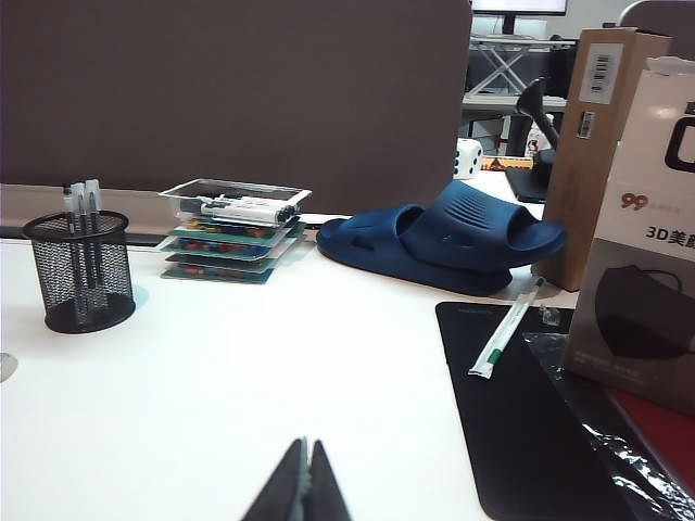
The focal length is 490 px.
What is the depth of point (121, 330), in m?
0.49
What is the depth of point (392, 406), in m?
0.39
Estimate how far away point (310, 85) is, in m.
0.72
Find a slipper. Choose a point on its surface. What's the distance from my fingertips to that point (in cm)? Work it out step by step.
Where the fingertips would meet: at (307, 451), depth ~ 9.6 cm
Slipper: at (469, 228), depth ~ 56.5 cm
Ahead = object depth - fingertip depth = 56.5 - 9.6 = 46.9 cm
Right of the fingertips ~ 14.2 cm
Down from the fingertips ~ -7.2 cm
Total distance = sqrt(ahead**2 + right**2 + down**2) = sqrt(46.9**2 + 14.2**2 + (-7.2)**2) = 49.5 cm
